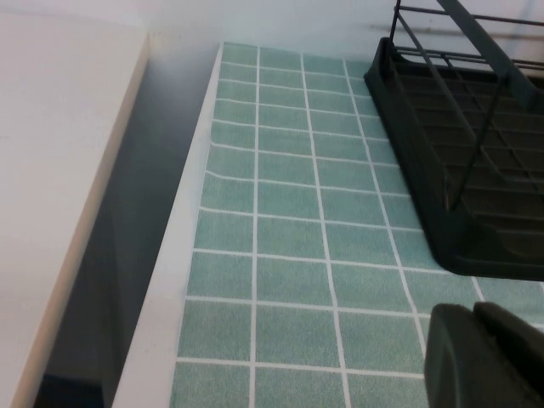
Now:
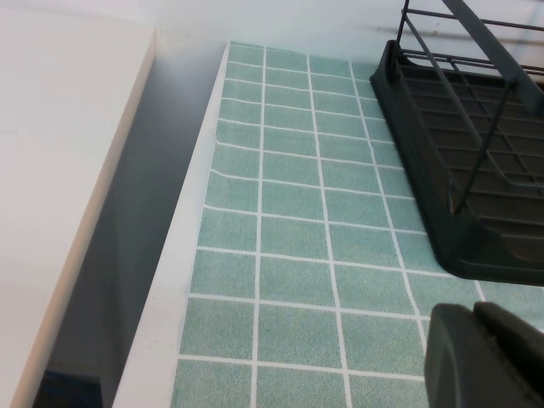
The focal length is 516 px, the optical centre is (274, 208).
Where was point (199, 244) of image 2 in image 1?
[195, 246]
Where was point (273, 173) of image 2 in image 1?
[268, 174]
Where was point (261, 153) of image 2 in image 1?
[256, 153]
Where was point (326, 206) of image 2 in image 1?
[322, 205]
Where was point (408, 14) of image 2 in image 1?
[400, 11]
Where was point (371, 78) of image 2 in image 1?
[365, 76]
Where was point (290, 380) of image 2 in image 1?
[288, 380]
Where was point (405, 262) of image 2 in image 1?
[402, 260]
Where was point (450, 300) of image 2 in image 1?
[447, 298]
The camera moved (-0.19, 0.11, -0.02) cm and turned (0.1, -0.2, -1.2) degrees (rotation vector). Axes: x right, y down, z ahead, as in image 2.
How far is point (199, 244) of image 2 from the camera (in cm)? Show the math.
In image 1: (195, 246)
Lens distortion: small
With the camera's turn undone = (195, 246) rotated by (-0.1, 0.2, 1.2) degrees = (196, 245)
Disparity in x = 196 − 199 = -3 px, too small to triangulate
Estimated depth ≈ 33.9 cm
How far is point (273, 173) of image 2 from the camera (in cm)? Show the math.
In image 1: (268, 174)
Lens distortion: small
With the camera's turn undone = (268, 174) rotated by (-0.1, 0.2, 1.2) degrees = (271, 175)
Disparity in x = 271 − 273 = -2 px, too small to triangulate
Estimated depth ≈ 41.6 cm
